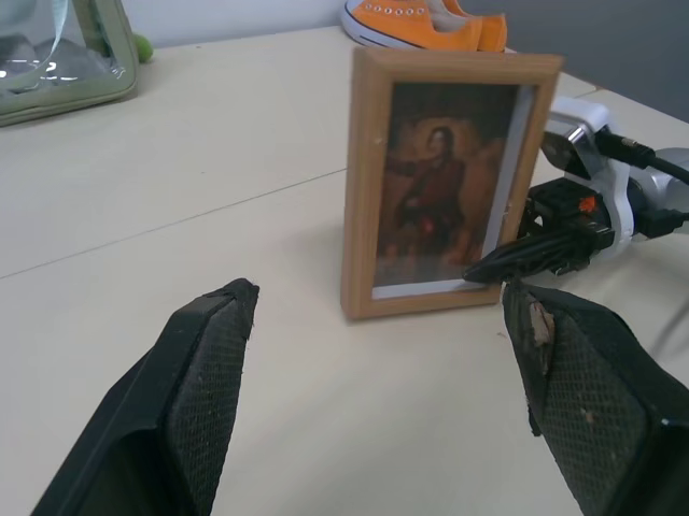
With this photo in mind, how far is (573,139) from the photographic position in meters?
0.259

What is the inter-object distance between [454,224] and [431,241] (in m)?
0.018

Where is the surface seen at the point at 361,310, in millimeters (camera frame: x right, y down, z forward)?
(11, 32, 268)

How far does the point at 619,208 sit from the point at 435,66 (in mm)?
161

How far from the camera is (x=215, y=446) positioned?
0.247 ft

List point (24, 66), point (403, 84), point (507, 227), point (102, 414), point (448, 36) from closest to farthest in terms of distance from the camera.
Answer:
point (102, 414), point (403, 84), point (507, 227), point (24, 66), point (448, 36)

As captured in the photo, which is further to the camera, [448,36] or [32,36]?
[448,36]

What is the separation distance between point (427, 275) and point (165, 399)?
23.7 cm

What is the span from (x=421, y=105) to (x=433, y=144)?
0.078ft

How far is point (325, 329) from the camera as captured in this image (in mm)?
273

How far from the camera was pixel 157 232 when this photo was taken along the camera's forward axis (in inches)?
12.73

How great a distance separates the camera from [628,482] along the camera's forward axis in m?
0.060

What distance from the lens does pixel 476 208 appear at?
0.262 meters

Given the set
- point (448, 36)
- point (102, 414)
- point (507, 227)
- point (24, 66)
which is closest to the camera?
point (102, 414)

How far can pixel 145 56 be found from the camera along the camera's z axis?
1.749ft

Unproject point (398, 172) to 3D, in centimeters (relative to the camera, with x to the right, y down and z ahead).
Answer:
(3.0, -4.9, 23.5)

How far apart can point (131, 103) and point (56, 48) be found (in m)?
0.080

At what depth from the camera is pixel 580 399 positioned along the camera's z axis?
0.231 ft

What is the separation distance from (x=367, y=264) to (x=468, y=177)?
0.079 m

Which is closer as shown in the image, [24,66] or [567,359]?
[567,359]

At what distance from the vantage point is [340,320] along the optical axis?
0.279 m

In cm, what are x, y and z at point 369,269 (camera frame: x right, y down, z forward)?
(1.5, 0.6, 25.7)

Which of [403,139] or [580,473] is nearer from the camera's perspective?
[580,473]
